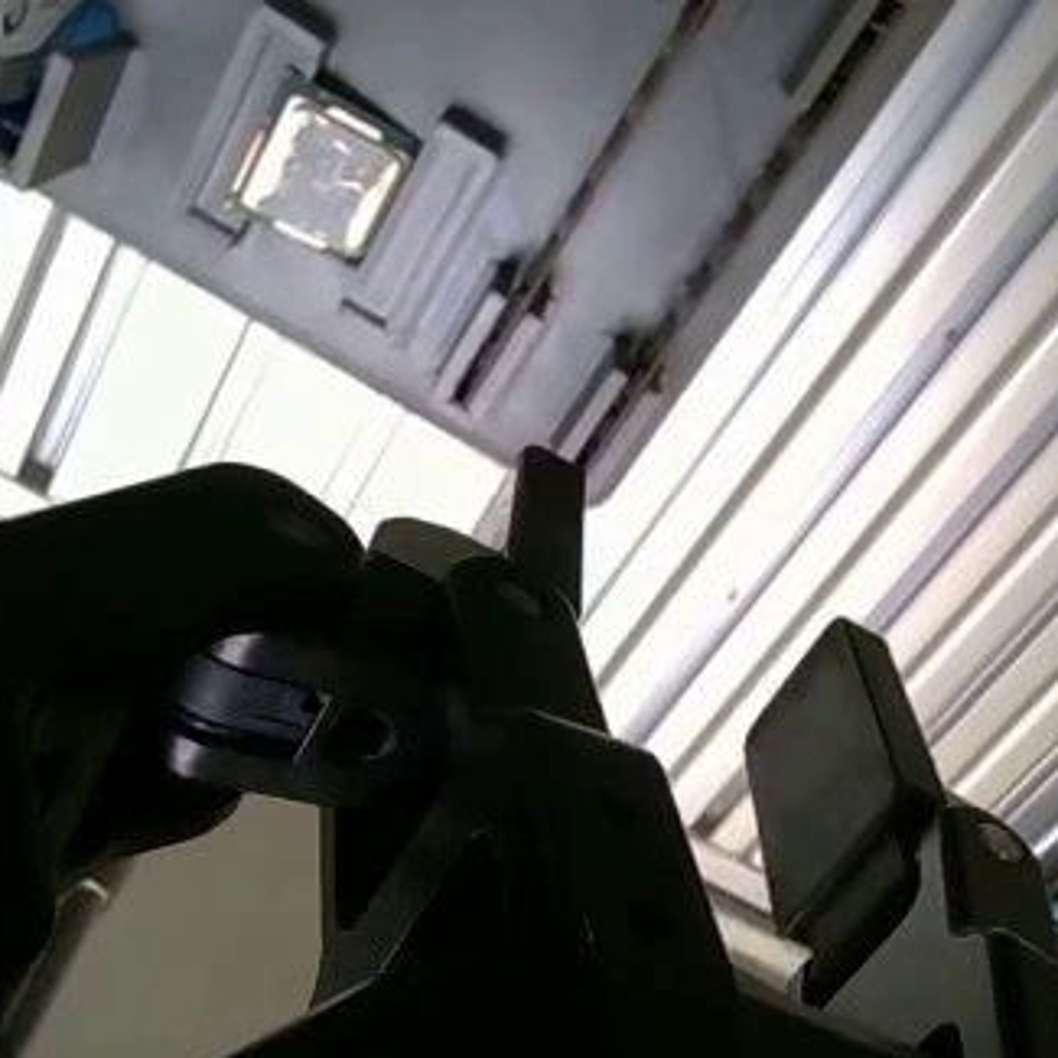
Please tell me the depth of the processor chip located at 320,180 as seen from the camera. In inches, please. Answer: approximately 12.4in
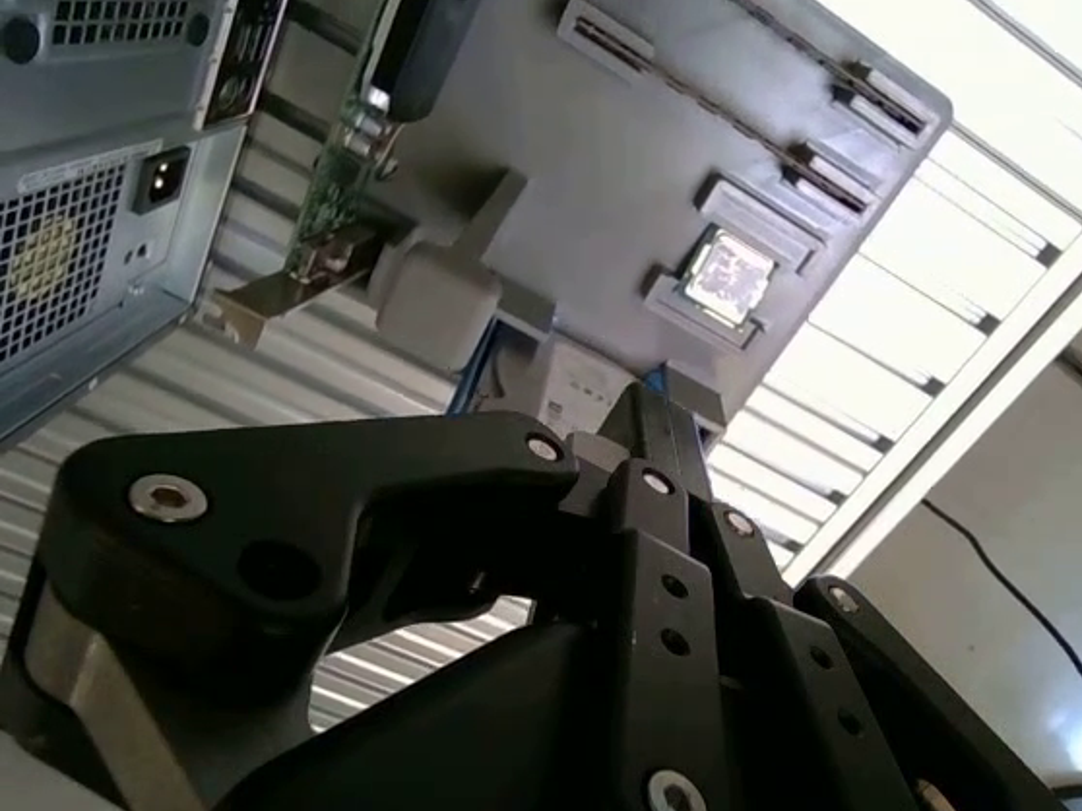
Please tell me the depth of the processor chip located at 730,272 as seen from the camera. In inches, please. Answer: approximately 13.6in
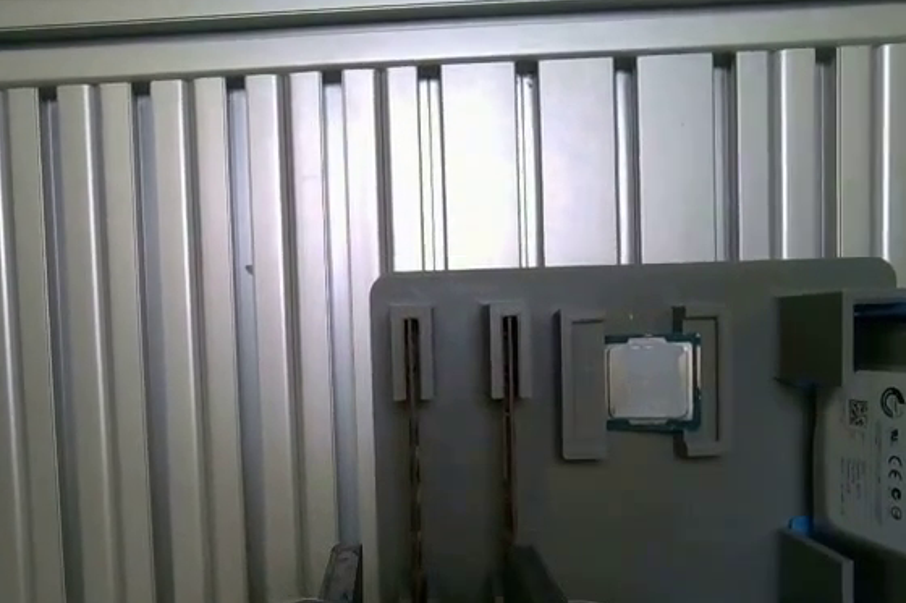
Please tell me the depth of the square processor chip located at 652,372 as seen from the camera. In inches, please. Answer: approximately 9.6in
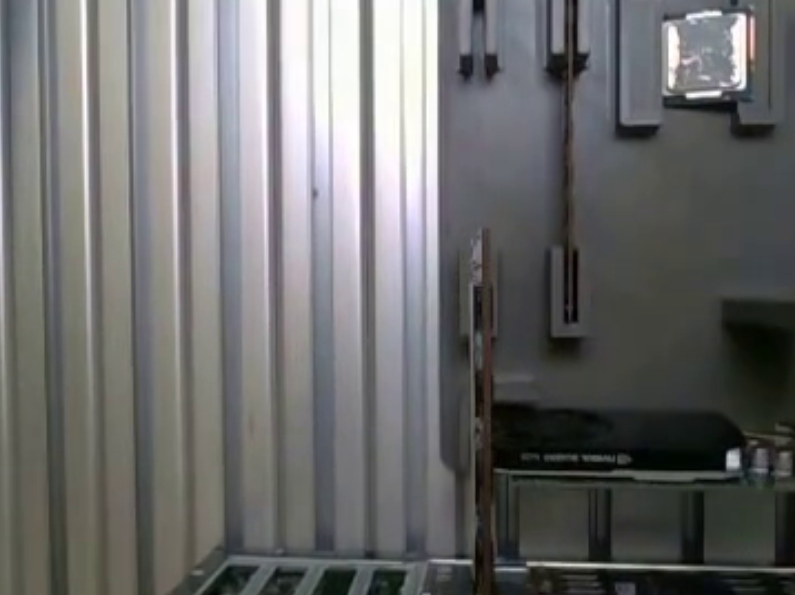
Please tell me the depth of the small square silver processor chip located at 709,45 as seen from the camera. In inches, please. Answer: approximately 13.7in
